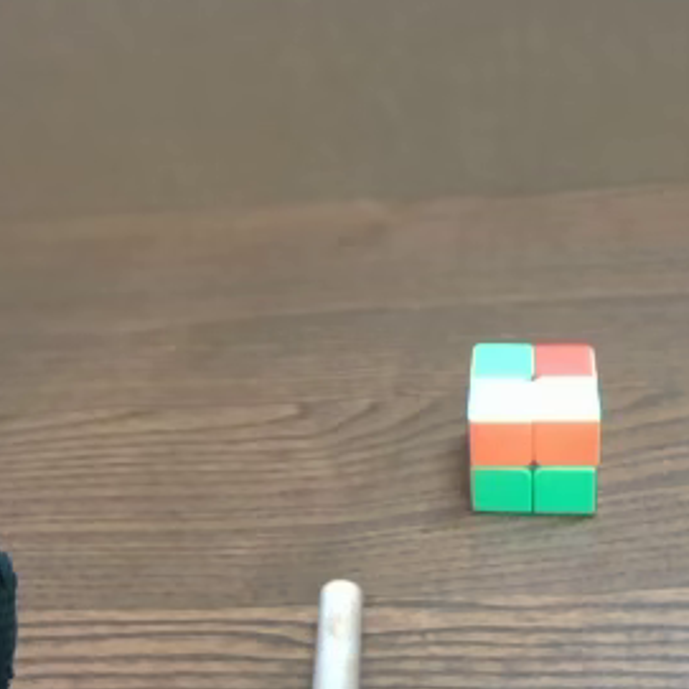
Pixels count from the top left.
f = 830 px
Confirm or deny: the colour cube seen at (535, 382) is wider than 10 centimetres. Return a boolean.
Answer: false
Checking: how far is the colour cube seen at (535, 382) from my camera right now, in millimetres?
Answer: Relative to the camera, the colour cube seen at (535, 382) sits at a depth of 322 millimetres.
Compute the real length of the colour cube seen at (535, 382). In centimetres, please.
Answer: Measured along its longest side, the colour cube seen at (535, 382) is about 6.6 centimetres.
